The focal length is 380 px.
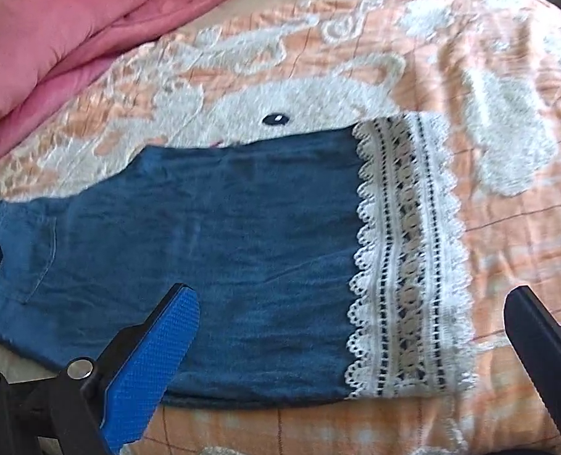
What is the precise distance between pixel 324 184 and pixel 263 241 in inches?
2.41

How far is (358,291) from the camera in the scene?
8.48 inches

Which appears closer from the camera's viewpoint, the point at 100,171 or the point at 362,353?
the point at 362,353

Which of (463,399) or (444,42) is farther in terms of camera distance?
(444,42)

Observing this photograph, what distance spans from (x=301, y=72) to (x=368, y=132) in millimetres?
218

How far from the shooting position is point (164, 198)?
325 mm

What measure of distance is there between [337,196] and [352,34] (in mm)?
352

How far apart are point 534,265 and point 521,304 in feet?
0.454

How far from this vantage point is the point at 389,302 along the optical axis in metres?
0.204

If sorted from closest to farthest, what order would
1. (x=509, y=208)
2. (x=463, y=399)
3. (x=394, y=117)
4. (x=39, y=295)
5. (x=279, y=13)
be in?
(x=463, y=399), (x=509, y=208), (x=394, y=117), (x=39, y=295), (x=279, y=13)

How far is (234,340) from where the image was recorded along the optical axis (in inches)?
8.93

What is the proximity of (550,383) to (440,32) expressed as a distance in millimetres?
509

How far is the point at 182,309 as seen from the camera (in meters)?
0.111

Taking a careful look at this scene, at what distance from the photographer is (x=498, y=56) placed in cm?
35.0

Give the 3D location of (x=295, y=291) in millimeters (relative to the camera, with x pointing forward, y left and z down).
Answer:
(233, -8, 39)

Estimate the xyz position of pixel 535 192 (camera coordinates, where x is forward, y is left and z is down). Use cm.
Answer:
(22.6, -18.1, -2.2)

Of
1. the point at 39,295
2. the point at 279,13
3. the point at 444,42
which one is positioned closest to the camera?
the point at 39,295

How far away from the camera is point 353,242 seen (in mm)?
242

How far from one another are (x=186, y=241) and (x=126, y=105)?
0.338m

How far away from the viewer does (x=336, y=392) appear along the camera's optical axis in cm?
18.6

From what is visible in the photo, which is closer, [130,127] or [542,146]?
[542,146]

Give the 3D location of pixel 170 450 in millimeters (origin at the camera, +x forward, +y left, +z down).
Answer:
(218, 81, 151)

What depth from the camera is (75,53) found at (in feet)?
2.259
